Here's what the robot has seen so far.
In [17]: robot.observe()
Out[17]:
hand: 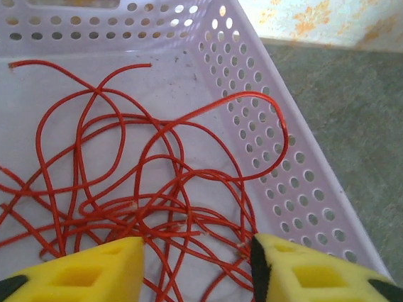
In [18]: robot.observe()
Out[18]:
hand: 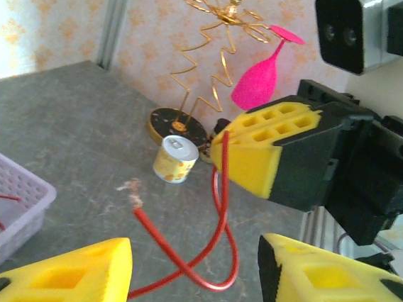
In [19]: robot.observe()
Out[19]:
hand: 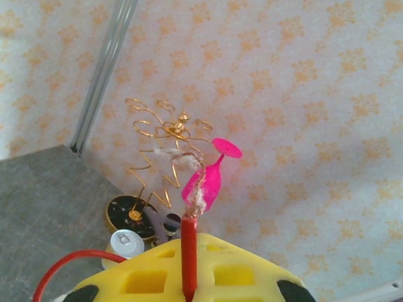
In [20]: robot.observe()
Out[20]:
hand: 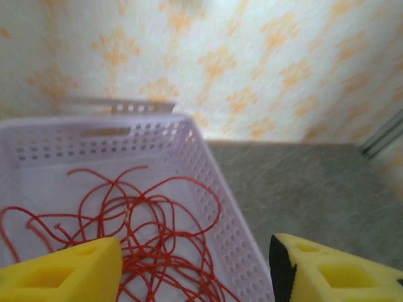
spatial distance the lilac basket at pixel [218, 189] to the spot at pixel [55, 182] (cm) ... 21.6
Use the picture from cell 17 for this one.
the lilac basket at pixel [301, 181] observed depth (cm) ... 21.0
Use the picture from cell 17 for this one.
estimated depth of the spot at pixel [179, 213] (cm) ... 22.0
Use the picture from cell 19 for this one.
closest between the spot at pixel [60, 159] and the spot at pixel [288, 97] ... spot at pixel [288, 97]
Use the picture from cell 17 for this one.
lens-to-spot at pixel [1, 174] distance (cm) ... 18.1
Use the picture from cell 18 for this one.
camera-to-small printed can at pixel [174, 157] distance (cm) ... 51.8
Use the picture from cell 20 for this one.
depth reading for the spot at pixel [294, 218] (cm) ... 47.1
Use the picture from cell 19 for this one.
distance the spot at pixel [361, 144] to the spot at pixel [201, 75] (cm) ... 39.6
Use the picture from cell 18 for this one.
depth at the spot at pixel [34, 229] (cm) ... 36.1
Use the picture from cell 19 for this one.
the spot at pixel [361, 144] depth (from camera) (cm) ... 60.2
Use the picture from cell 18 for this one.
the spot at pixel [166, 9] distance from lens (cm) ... 69.2
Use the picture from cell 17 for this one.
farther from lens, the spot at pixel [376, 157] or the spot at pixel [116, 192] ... spot at pixel [376, 157]
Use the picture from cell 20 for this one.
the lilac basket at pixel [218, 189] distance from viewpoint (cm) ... 36.9
